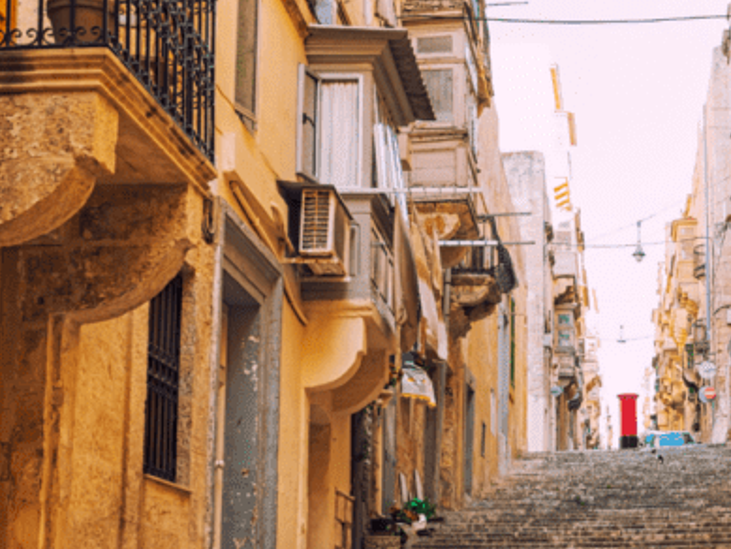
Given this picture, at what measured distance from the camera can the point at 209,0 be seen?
389 inches

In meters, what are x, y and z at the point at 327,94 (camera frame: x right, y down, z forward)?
(-0.36, -1.89, 14.38)

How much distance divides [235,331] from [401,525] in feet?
18.2

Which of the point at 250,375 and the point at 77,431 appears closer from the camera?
the point at 77,431

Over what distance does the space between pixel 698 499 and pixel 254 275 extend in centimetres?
1169

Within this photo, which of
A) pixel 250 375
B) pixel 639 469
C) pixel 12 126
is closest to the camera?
pixel 12 126

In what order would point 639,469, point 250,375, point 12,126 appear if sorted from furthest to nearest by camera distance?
point 639,469 > point 250,375 > point 12,126

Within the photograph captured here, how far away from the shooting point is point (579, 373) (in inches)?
2655

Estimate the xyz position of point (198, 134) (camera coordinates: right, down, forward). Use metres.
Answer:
(-1.10, -0.92, 9.21)

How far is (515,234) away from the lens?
37589 millimetres

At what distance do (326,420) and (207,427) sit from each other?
166 inches

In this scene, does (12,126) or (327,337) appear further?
(327,337)

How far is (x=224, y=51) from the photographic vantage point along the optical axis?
11.2m

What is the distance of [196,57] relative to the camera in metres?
9.43

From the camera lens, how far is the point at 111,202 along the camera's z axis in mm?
8562

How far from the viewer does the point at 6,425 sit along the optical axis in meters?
8.24

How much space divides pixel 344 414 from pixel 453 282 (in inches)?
363

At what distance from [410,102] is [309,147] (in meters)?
2.39

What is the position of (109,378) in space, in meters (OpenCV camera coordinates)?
(-1.70, 0.72, 9.10)

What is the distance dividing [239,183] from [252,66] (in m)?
1.44

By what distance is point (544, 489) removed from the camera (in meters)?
24.7

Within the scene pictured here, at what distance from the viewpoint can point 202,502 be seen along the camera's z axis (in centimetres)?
1014
